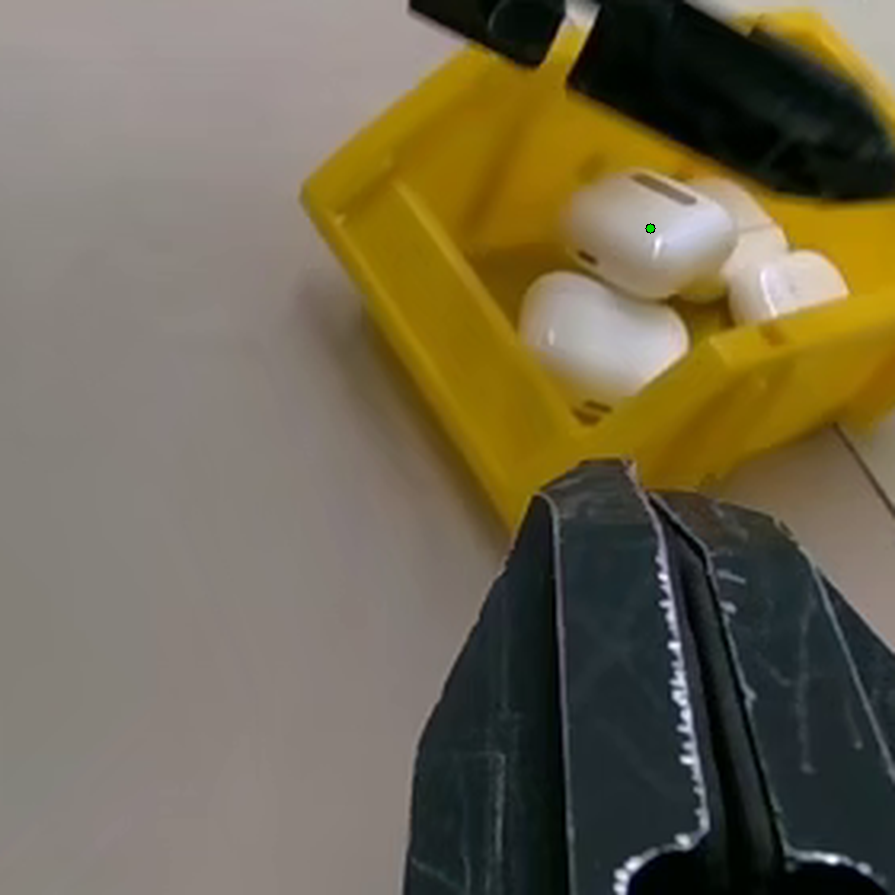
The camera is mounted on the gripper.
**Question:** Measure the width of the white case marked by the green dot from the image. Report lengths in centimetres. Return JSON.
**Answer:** {"answer_cm": 4.8}

